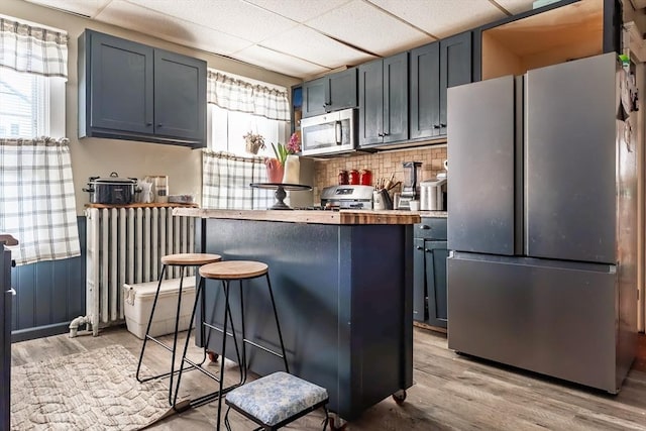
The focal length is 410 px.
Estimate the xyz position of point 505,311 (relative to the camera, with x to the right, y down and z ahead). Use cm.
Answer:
(112, 59, 252)

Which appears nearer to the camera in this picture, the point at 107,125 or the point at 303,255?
the point at 303,255

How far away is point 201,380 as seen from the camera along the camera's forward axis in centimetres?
237

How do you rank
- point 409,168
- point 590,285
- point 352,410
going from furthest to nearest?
point 409,168
point 590,285
point 352,410

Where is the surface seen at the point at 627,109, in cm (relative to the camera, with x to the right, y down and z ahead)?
(176, -61, 236)

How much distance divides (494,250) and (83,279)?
3.13 m

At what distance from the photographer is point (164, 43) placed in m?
3.75

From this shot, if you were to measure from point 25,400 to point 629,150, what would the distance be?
367cm

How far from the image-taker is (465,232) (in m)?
2.69

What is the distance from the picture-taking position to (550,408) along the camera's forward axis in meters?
2.05

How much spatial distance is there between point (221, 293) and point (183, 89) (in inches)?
79.1

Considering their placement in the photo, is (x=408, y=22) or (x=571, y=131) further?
(x=408, y=22)

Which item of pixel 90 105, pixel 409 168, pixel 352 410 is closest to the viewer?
pixel 352 410

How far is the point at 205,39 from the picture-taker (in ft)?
12.2

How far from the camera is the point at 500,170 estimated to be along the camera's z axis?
2.53 meters

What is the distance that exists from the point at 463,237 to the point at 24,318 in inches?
127

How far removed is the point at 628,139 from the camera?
2465 millimetres

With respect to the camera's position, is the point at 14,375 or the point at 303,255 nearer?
the point at 303,255

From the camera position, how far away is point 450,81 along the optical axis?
3385mm

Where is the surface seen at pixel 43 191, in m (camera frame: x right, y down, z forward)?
(-2.08, -0.18, 3.04)

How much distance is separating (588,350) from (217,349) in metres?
2.13

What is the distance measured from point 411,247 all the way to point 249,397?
1.03 metres

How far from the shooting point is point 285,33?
356 cm
